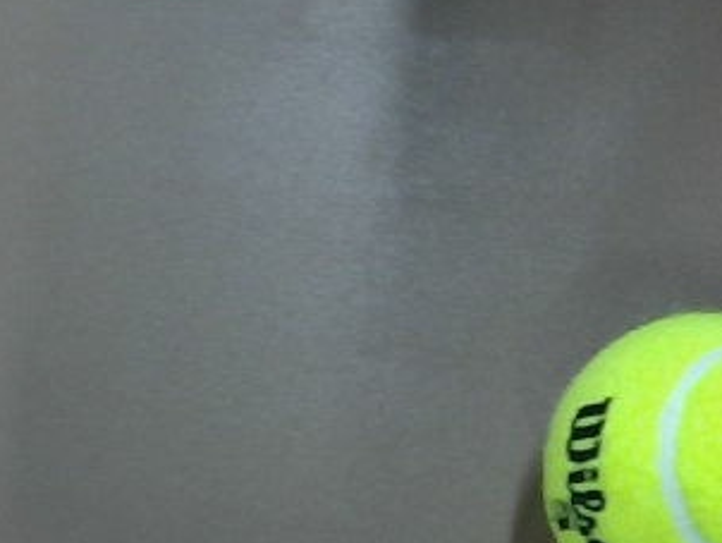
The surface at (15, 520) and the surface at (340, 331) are 0.089 m apart.
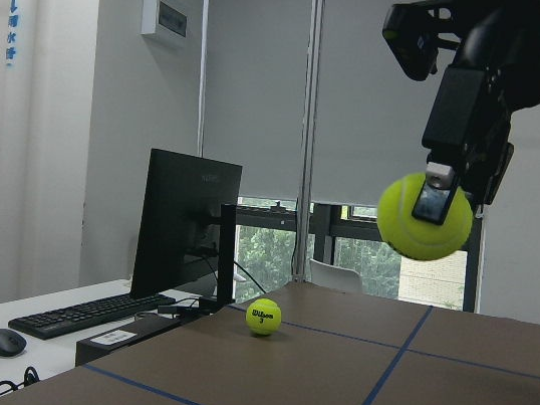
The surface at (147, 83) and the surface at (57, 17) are 0.525 m apart.
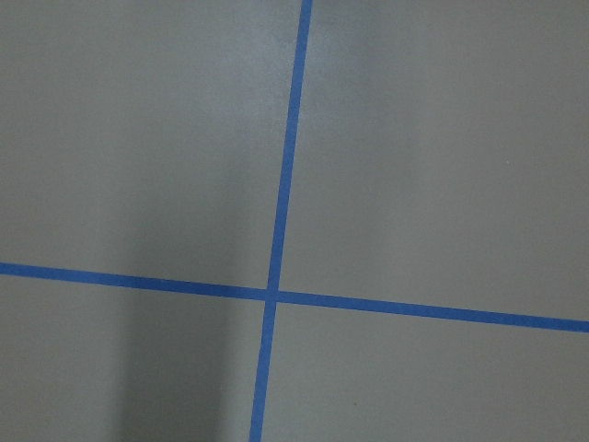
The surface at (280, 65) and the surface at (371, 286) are 0.219 m apart.
